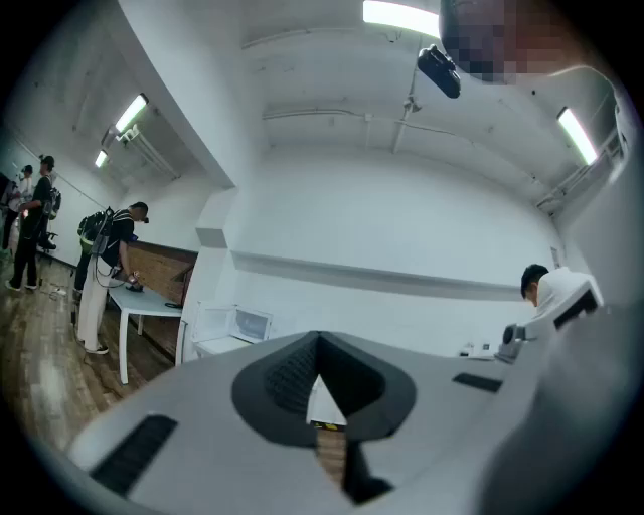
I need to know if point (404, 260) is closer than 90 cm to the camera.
No

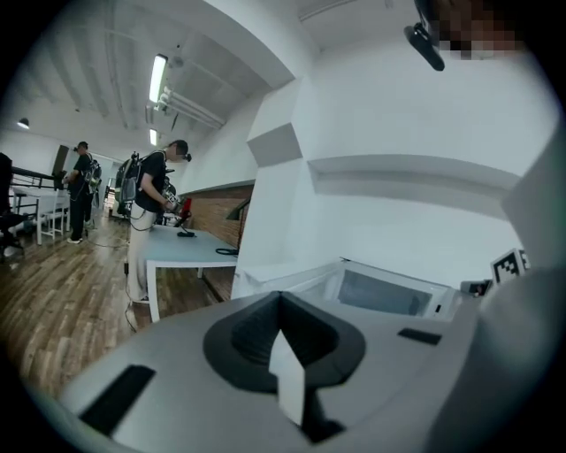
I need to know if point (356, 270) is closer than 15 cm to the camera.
No

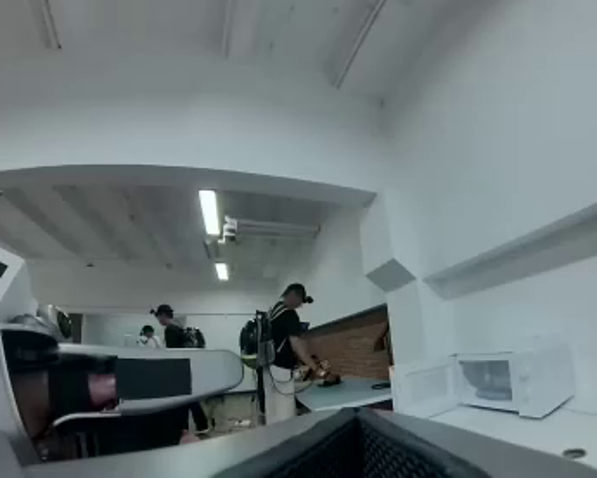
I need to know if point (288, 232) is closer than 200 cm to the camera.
No

